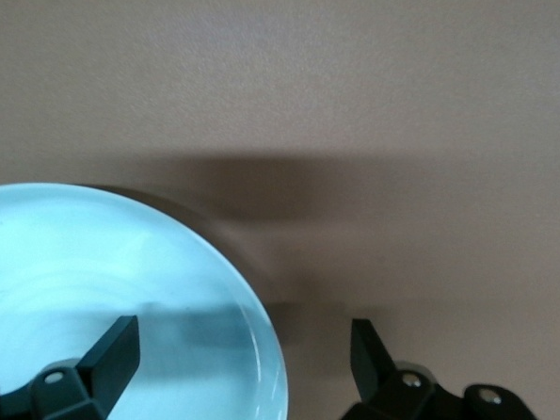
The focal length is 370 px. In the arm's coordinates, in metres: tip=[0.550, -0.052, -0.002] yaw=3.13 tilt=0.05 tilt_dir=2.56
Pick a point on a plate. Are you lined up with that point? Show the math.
Plate: pixel (83, 269)
Going straight down, the gripper lands at: (248, 328)
Gap right in the picture ~ -0.070 m
Gap up in the picture ~ 0.029 m
Picture right, in the arm's axes = (cos(yaw), sin(yaw)) = (cos(3.13), sin(3.13)) = (-1.000, 0.012)
Picture up, in the arm's axes = (-sin(yaw), cos(yaw)) = (-0.012, -1.000)
Move = gap right * picture right + gap up * picture up = -0.070 * (-1.000, 0.012) + 0.029 * (-0.012, -1.000) = (0.070, -0.030) m
Target = tip + move = (0.550, -0.052) + (0.070, -0.030) = (0.620, -0.082) m
Length of the move = sqrt(0.070**2 + (-0.030)**2) = 0.076 m
Lined up (within 0.02 m)? 0.076 >= 0.02, so no
